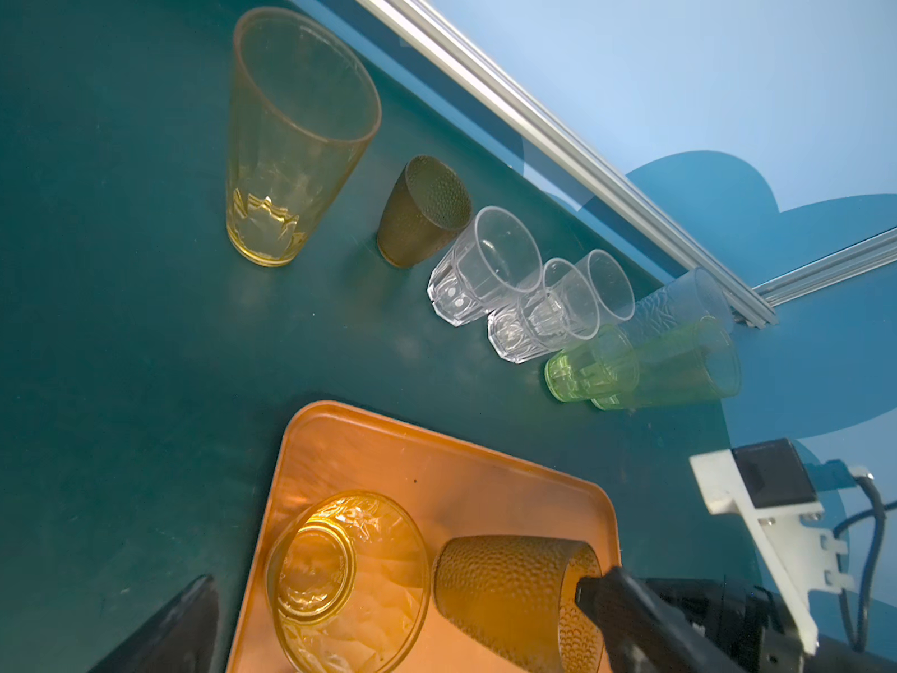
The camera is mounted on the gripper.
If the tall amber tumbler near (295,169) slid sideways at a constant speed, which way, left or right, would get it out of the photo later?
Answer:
Right.
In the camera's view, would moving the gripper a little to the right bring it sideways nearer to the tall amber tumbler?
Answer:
No.
